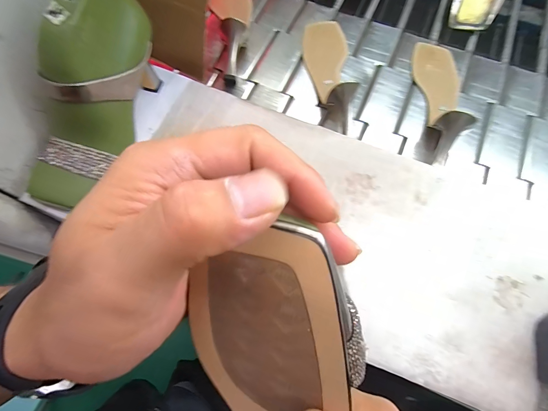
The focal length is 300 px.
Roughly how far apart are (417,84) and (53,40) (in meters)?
0.502

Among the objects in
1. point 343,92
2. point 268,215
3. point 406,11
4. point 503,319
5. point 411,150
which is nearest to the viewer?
point 268,215

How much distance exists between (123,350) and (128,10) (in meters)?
0.337

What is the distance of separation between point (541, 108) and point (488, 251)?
1.072 ft

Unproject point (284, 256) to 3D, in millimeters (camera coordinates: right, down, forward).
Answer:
(4, 20, 116)

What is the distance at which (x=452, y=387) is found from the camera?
303 millimetres

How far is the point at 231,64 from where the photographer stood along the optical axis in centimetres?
47.8

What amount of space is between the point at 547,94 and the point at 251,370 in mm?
656

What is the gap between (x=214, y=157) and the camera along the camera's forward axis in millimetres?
113

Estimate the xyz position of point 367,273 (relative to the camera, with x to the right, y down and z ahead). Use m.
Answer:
(0.108, 0.078, 0.348)

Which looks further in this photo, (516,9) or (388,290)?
(516,9)

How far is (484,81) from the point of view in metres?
0.513

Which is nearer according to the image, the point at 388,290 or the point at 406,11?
the point at 388,290

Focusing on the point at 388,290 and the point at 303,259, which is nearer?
the point at 303,259

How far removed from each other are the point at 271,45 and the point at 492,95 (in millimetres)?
385

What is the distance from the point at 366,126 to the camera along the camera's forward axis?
0.476m

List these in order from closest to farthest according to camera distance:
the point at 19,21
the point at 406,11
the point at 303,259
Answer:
the point at 303,259 < the point at 19,21 < the point at 406,11

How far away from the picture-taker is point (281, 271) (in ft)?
0.396

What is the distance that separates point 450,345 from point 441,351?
0.013 meters

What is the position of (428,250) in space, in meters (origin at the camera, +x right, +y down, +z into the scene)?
(0.181, 0.052, 0.351)

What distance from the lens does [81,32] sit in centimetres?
27.3

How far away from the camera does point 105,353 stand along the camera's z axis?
89 millimetres

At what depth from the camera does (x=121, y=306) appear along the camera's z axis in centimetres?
8.6
